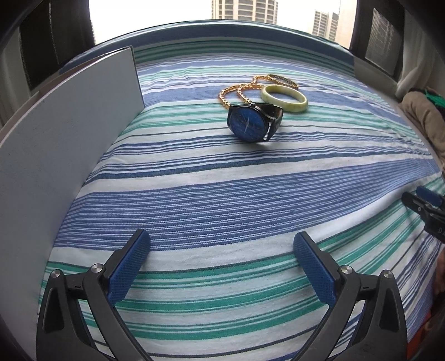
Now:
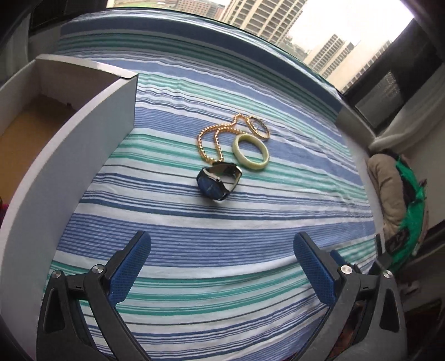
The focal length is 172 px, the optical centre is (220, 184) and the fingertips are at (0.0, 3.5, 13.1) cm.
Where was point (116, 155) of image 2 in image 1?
[126, 131]
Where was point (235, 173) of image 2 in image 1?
[275, 110]
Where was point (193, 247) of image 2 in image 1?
[245, 206]
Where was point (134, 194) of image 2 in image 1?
[148, 159]
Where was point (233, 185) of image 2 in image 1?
[276, 121]
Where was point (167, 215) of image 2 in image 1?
[196, 171]
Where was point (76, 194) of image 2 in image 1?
[77, 178]
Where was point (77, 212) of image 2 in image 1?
[78, 196]
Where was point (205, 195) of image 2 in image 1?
[245, 140]
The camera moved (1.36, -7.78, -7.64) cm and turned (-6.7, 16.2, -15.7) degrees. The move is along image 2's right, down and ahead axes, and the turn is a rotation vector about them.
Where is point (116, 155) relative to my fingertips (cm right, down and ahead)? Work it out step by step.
Same point in image 1: (126, 131)
Lens distortion: too large to triangulate
Estimated depth ≈ 21.2 cm
Right of the camera ≈ -15.0 cm
Down from the camera ≈ -4.2 cm
From the fingertips = (right, down, depth) - fingertips = (-15.0, -4.2, 21.2) - (0.0, 3.5, 13.1) = (-15.0, -7.7, 8.1) cm
Between the fingers? no
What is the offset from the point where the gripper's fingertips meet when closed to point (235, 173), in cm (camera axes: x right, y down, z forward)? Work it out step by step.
Same point in image 1: (275, 110)
Lens distortion: noticeable, but triangulation still works here
Corrected for the turn = (275, 110) rotated by (6.7, -16.2, 15.7) degrees = (247, 102)
Shift in y = 102 - 173 = -71 px
Pixels from centre = 102 - 184 = -82 px
Depth = (focal length * move down - pixels from centre * move ahead) / shift = (172 * (-7.78) - (-82) * (-7.64)) / (-71) = (-1338.16 - 626.48) / (-71) = -1964.64 / (-71) = 27.7 cm
Right of the camera = (x - centre x) * depth / focal length = (235 - 220) * 27.7 / 172 = 2.4 cm
Down from the camera = (y - centre y) * depth / focal length = (173 - 184) * 27.7 / 172 = -1.8 cm
From the fingertips = (right, down, depth) - fingertips = (2.4, -1.8, 27.7) - (0.0, 3.5, 13.1) = (2.4, -5.3, 14.6) cm
Between the fingers? no
